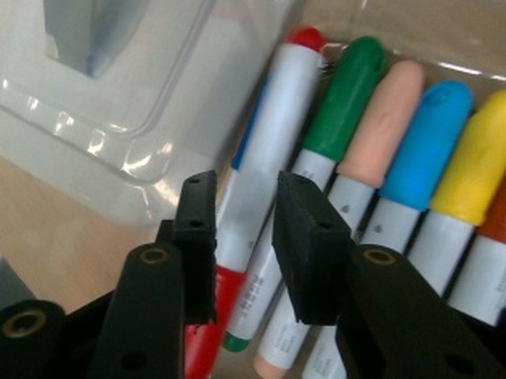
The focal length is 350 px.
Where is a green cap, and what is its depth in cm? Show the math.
Position in the image: (360, 69)
Edges: (320, 153), (374, 38)
Span in pixels = √((374 - 320)² + (153 - 38)²) = 127 px
Real span ≈ 4.6 cm
Depth = focal length × real span / span in pixels = 350 × 4.6 / 127 = 12.7 cm
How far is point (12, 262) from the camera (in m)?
0.196
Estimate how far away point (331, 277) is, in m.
0.075
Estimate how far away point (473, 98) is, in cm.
12.3
